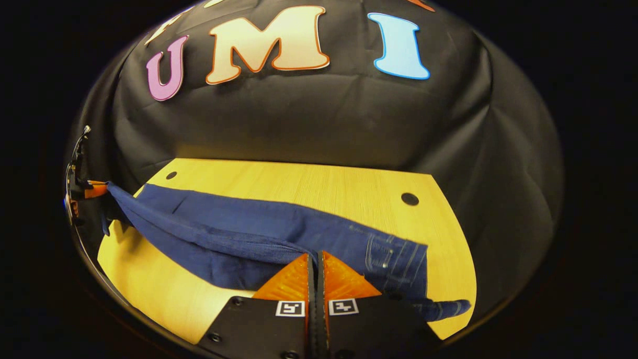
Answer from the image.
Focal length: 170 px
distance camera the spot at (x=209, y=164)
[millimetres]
About 559 millimetres.
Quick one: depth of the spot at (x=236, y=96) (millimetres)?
About 400 millimetres.
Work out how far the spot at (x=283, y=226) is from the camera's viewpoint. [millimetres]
About 316 millimetres.
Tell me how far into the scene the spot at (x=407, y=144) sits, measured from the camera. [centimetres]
About 49.3 centimetres.
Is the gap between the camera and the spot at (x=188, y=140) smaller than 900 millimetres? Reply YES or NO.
YES.
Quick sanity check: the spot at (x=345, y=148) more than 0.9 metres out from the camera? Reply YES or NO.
NO.
